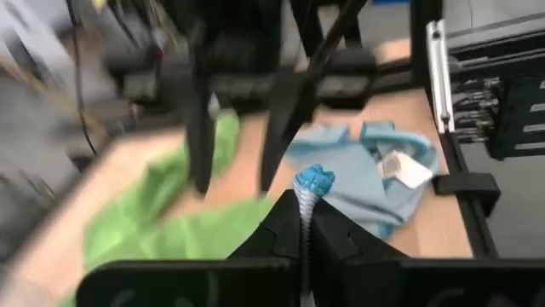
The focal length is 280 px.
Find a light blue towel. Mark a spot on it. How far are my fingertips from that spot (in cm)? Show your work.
Where the fingertips would meet: pixel (300, 204), depth ≈ 11.0 cm
Light blue towel: pixel (375, 200), depth ≈ 30.8 cm
Ahead = object depth - fingertip depth = 30.8 - 11.0 = 19.8 cm
Right of the fingertips ≈ 10.3 cm
Down from the fingertips ≈ 3.1 cm
Straight-line distance = √(ahead² + right² + down²) = √(19.8² + 10.3² + 3.1²) = 22.5 cm
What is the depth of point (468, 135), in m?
0.498
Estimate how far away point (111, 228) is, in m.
0.457
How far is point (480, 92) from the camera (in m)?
0.429
